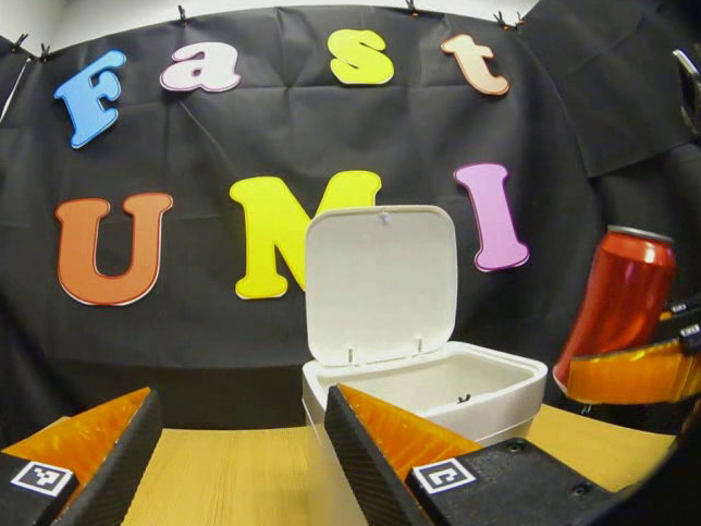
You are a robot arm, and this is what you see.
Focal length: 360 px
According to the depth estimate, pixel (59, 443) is 6.7 centimetres from the camera.
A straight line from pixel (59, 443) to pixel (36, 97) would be 111.2 centimetres long.
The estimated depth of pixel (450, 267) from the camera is 41.4 centimetres.
